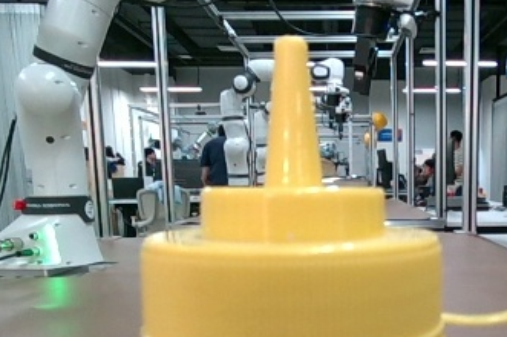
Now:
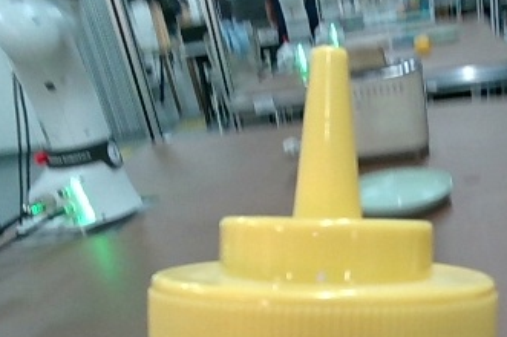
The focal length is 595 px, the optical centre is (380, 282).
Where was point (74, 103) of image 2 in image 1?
[66, 158]
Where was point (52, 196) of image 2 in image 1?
[21, 239]
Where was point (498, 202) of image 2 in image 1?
hidden
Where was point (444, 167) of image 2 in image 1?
hidden
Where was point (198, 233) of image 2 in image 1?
hidden
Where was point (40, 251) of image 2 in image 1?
out of view
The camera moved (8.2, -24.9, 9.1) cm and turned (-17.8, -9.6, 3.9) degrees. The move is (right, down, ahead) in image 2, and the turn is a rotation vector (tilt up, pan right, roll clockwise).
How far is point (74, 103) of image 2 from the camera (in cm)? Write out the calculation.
In image 1: (66, 158)
Lens distortion: small
With the camera's turn undone = (66, 158) rotated by (17.8, 9.6, -3.9) degrees = (143, -17)
Disparity in y = -17 - 103 = -120 px
Pixels from centre = -17 - 282 = -299 px
Depth = (focal length × move down - pixels from centre × move ahead) / disparity = (595 × (-24.9) - (-299) × 9.1) / (-120) = (-14815.5 - (-2720.9)) / (-120) = -12094.6 / (-120) = 100.8 cm
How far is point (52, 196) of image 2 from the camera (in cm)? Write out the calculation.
In image 1: (21, 239)
Lens distortion: small
With the camera's turn undone = (21, 239) rotated by (17.8, 9.6, -3.9) degrees = (120, 76)
Disparity in y = 76 - 196 = -120 px
Pixels from centre = 76 - 282 = -206 px
Depth = (focal length × move down - pixels from centre × move ahead) / disparity = (595 × (-24.9) - (-206) × 9.1) / (-120) = (-14815.5 - (-1874.6)) / (-120) = -12940.9 / (-120) = 107.8 cm
